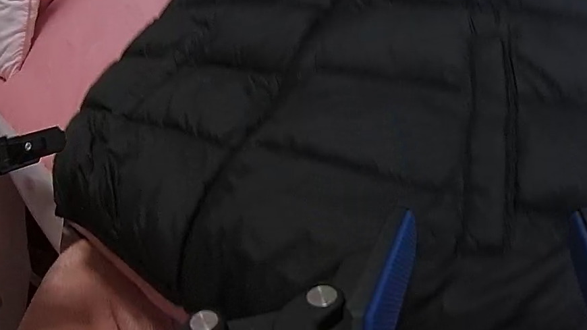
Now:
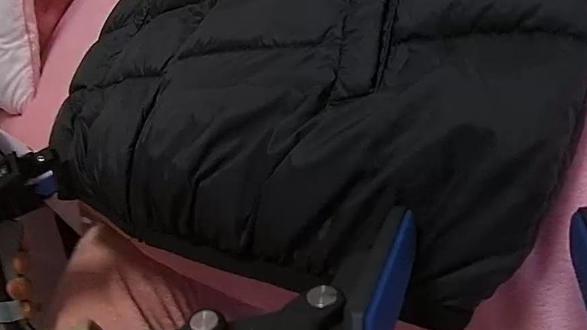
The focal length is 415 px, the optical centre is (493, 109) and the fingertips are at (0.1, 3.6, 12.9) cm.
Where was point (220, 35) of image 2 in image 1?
[320, 141]
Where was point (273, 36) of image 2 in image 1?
[389, 167]
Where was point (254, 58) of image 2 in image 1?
[370, 185]
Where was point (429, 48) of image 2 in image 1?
[548, 223]
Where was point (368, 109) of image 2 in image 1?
[507, 271]
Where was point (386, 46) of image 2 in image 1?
[511, 212]
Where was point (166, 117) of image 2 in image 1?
[262, 216]
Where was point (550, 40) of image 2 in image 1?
out of view
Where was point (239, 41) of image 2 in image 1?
[346, 158]
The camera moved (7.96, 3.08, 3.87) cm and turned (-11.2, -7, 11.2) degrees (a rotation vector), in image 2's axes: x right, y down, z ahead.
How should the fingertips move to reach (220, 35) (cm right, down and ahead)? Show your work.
Same point in image 1: (320, 141)
Lens distortion: too large to triangulate
Depth by eye: about 18.5 cm
Right of the camera: about -14.6 cm
Down from the camera: about -4.0 cm
Offset = (right, down, depth) - fingertips = (-14.6, -4.0, 18.5) - (0.1, 3.6, 12.9) = (-14.7, -7.6, 5.6) cm
Between the fingers? no
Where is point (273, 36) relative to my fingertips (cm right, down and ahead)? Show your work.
Same point in image 1: (389, 167)
Lens distortion: too large to triangulate
Depth by eye: about 17.4 cm
Right of the camera: about -10.4 cm
Down from the camera: about -3.5 cm
Offset = (right, down, depth) - fingertips = (-10.4, -3.5, 17.4) - (0.1, 3.6, 12.9) = (-10.5, -7.1, 4.5) cm
Between the fingers? no
